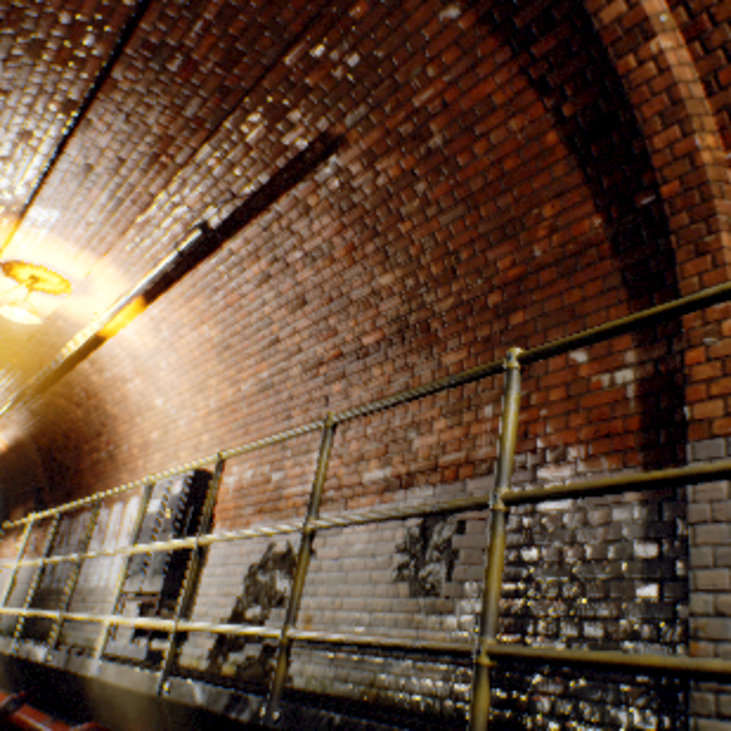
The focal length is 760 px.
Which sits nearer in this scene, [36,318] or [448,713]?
[448,713]

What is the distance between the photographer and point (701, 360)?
3338 millimetres

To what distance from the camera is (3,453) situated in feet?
55.1

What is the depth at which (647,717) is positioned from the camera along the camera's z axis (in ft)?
10.7

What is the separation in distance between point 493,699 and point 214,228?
4.78 metres

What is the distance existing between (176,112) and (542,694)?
4660mm

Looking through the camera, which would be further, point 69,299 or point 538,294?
point 69,299

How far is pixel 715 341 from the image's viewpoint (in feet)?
10.8

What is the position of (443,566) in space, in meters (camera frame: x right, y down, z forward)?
(0.50, 1.24, 4.71)

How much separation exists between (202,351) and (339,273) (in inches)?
111

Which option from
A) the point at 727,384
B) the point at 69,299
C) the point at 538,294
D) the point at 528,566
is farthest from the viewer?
the point at 69,299

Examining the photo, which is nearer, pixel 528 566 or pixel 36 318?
pixel 528 566

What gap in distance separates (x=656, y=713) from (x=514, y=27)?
3570mm

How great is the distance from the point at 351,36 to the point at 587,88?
161 centimetres

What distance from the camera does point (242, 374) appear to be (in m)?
7.97

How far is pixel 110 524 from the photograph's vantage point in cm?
1118

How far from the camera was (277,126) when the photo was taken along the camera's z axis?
5720 mm

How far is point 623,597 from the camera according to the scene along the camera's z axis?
357 centimetres

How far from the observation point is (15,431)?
15319 millimetres

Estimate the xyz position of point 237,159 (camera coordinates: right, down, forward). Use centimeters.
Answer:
(-101, -168, 623)

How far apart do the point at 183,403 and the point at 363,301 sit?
3.93 meters

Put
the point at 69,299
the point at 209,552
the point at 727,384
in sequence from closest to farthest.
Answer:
1. the point at 727,384
2. the point at 209,552
3. the point at 69,299

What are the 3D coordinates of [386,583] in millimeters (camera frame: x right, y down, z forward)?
(168, 1469, 5181)
